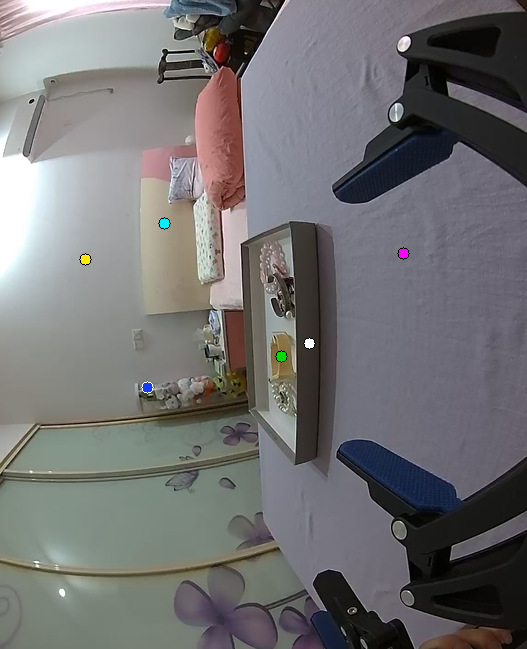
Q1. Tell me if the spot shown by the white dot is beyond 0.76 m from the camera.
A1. No

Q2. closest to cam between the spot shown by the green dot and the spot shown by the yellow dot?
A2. The spot shown by the green dot

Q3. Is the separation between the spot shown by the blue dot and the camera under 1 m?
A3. No

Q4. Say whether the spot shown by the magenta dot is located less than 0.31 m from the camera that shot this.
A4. Yes

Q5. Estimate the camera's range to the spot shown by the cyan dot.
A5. Roughly 2.15 m

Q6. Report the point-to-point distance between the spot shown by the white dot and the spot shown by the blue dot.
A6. Roughly 2.13 m

